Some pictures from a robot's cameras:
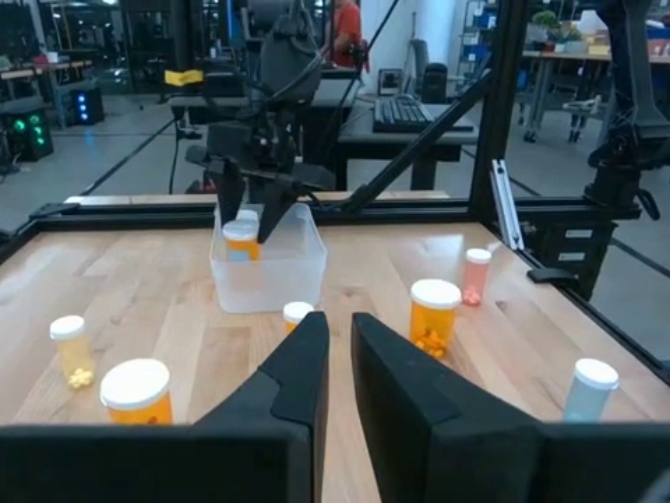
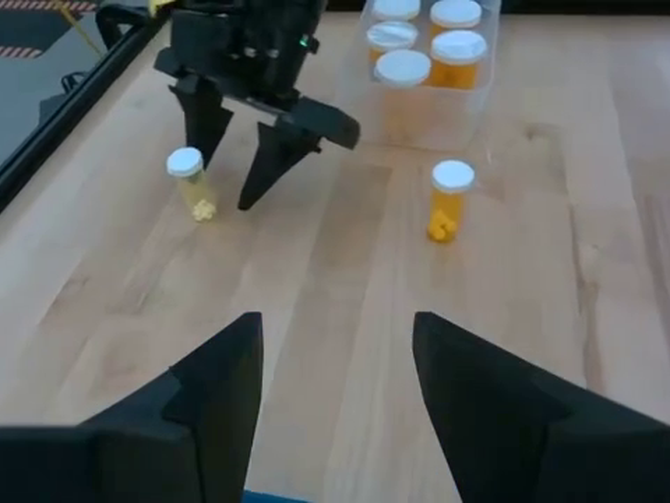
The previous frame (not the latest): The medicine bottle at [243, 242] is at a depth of 0.516 m.
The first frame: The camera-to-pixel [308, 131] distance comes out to 1.079 m.
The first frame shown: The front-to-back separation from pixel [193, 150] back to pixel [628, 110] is 0.177 m.
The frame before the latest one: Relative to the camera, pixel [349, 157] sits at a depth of 1.103 m.
